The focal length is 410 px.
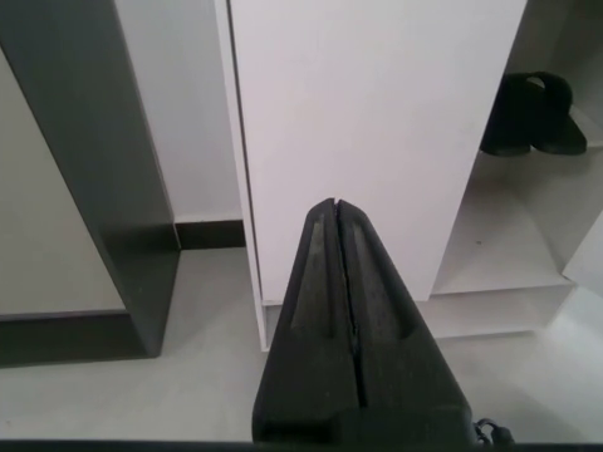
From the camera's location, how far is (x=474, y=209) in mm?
746

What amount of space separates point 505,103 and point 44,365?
82.8 cm

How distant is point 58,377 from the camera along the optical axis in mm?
661

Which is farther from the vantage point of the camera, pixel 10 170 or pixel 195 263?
pixel 195 263

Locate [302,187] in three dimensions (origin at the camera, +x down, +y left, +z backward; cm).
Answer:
(-4.3, -0.1, -46.5)

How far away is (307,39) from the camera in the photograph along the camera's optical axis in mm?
363

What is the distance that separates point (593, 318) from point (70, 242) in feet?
2.830

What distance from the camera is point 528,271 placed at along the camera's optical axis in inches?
25.51

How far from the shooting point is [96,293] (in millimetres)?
571

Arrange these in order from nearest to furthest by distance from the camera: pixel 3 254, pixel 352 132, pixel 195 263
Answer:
pixel 352 132 < pixel 3 254 < pixel 195 263

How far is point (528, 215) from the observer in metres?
0.734

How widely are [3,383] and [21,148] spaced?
452mm

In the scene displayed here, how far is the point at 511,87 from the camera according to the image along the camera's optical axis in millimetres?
595

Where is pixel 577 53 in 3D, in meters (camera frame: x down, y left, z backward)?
(-0.258, -0.413, -0.608)

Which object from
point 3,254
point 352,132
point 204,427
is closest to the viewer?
point 352,132

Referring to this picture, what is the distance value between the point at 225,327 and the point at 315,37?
537 mm

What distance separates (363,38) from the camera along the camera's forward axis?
1.188 feet

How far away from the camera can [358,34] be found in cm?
36.0

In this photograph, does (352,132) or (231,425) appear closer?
(352,132)

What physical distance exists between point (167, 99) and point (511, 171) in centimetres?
64.6

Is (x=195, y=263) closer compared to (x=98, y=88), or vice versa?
(x=98, y=88)

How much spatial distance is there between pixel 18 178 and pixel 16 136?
5.4 centimetres

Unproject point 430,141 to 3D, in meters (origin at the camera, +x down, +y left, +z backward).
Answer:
(-0.089, -0.135, -0.430)
